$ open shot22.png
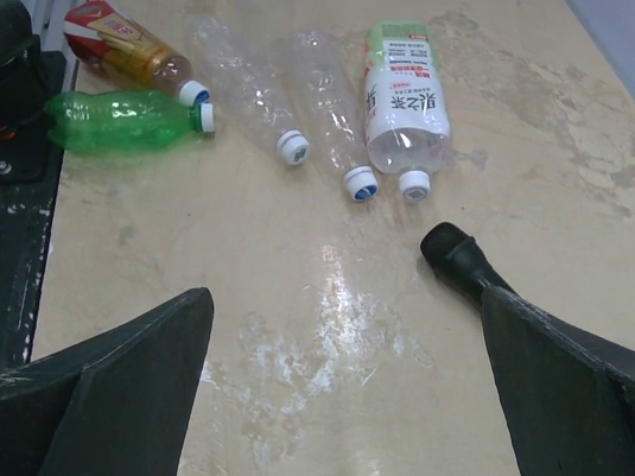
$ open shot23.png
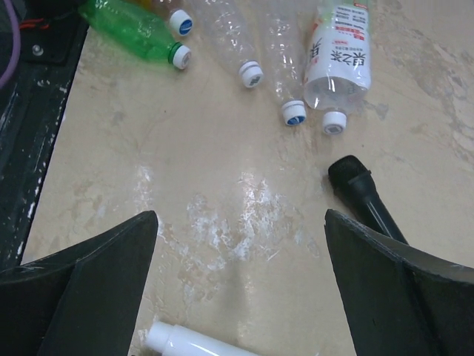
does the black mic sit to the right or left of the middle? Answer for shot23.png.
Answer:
right
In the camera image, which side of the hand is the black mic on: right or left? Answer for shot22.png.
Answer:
right
